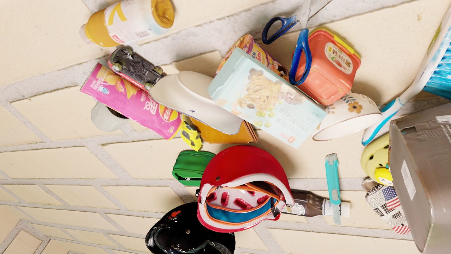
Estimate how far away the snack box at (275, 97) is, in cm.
47.3
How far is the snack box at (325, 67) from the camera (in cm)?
49.0
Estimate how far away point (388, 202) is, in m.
0.650
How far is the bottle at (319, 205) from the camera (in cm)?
82.0
